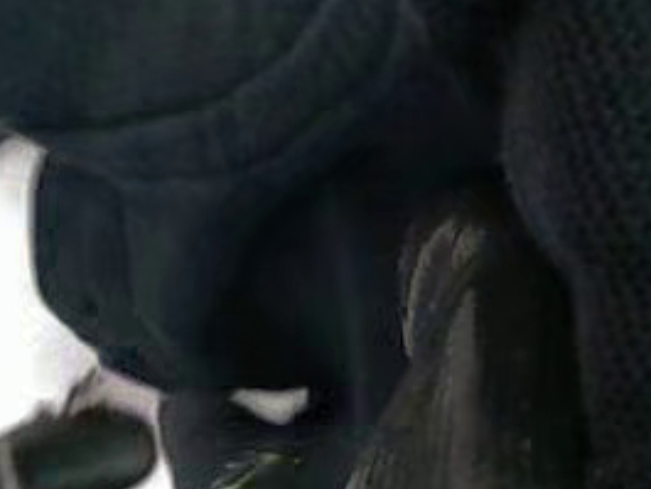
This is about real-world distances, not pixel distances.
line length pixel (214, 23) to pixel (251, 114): 1.5 centimetres
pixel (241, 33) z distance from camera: 10.4 centimetres
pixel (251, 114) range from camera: 10.3 centimetres
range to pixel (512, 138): 6.3 centimetres
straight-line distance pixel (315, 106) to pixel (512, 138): 3.4 centimetres
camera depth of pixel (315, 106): 9.4 centimetres
